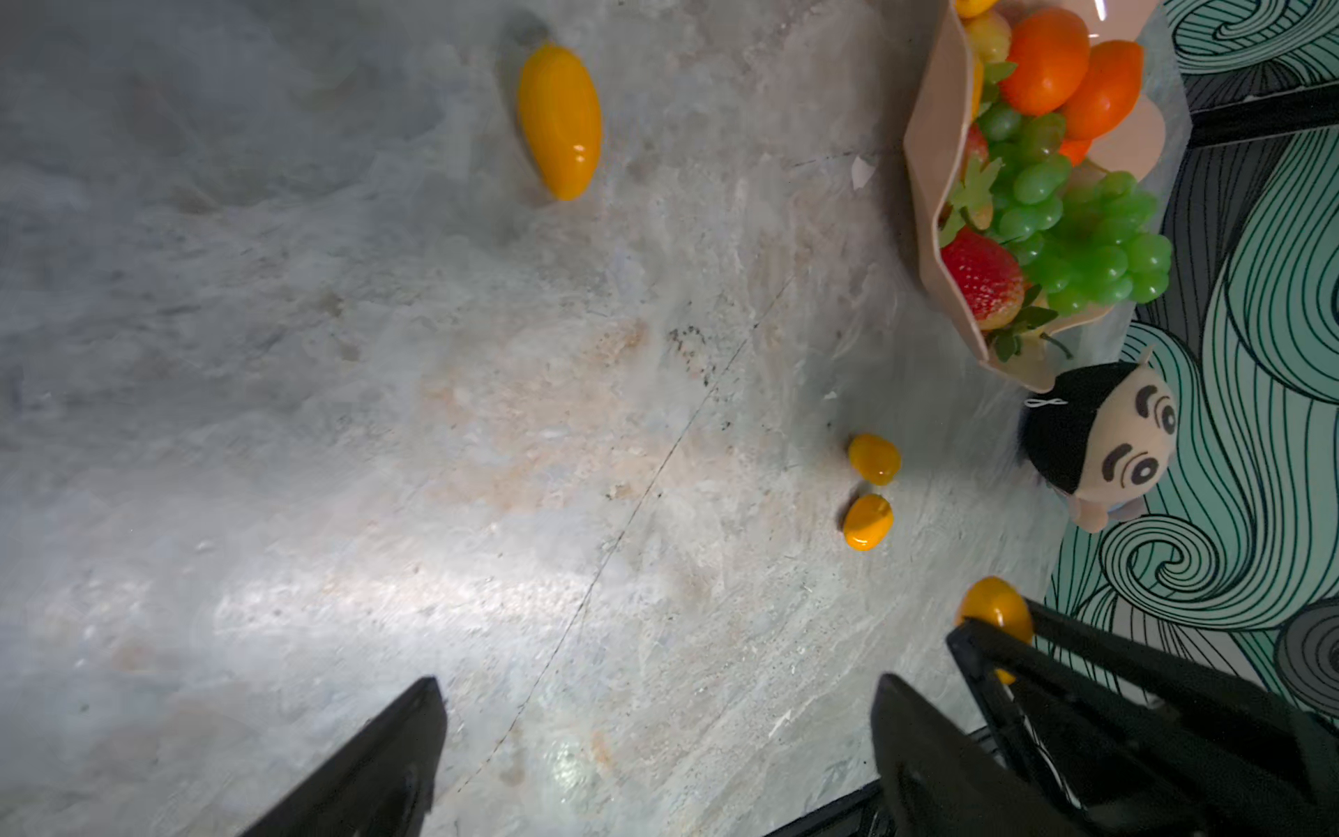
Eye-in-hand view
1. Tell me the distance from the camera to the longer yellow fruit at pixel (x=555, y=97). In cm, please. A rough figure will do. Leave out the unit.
14
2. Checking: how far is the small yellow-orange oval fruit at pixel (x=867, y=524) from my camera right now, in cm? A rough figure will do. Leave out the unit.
29
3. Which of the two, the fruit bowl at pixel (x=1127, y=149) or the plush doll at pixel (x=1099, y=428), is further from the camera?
plush doll
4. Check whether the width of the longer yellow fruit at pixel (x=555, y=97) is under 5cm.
yes
